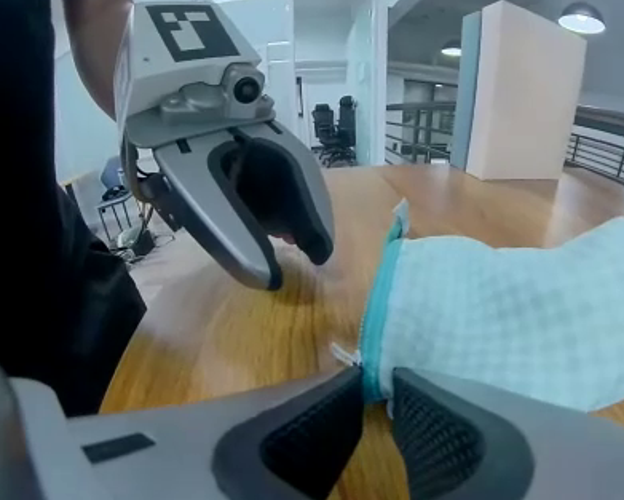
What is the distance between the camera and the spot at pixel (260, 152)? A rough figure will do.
about 0.17 meters
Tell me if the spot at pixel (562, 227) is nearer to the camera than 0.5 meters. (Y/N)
Y
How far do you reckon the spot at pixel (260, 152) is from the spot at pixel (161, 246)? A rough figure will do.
about 0.21 meters
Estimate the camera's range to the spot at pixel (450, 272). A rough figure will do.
about 0.14 meters
